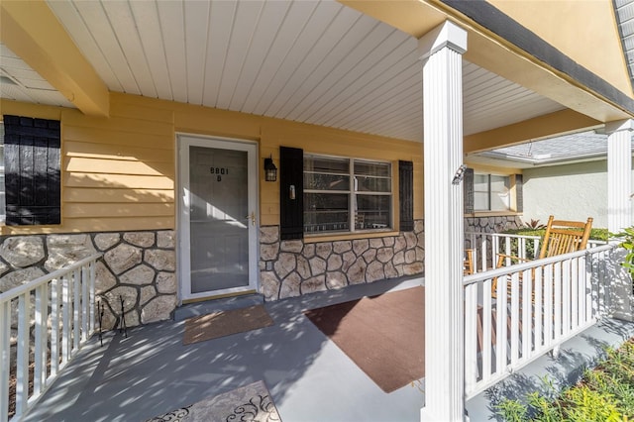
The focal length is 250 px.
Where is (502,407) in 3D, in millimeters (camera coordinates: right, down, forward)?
(1122, 1188, 1502)

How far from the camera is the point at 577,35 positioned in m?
2.11

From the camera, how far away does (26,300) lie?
4.91 ft

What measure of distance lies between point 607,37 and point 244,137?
157 inches

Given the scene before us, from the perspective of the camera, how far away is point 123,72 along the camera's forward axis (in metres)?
2.24

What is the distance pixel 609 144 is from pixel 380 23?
3.23 meters

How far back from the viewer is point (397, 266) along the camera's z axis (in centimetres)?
453

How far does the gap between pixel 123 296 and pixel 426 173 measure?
3.17m

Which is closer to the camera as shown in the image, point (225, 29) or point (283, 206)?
point (225, 29)

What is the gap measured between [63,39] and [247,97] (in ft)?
4.73

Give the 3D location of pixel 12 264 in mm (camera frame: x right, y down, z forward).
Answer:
(-2778, 492, 2268)

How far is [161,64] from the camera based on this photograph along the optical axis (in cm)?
215

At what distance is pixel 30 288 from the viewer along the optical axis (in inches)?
60.1

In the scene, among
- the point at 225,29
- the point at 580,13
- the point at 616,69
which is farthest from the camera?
the point at 616,69

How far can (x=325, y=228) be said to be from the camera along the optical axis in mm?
4016

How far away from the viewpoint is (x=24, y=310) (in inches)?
58.6

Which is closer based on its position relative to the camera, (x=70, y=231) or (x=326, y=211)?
(x=70, y=231)

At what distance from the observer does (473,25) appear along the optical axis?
139 cm

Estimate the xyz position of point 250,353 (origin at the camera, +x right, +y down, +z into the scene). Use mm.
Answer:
(-595, 1265, 2213)

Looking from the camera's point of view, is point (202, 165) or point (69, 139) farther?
point (202, 165)

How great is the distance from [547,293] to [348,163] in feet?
9.69

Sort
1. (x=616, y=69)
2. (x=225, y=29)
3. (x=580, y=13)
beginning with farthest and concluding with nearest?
(x=616, y=69)
(x=580, y=13)
(x=225, y=29)

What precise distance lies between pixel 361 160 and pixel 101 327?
4.04 m
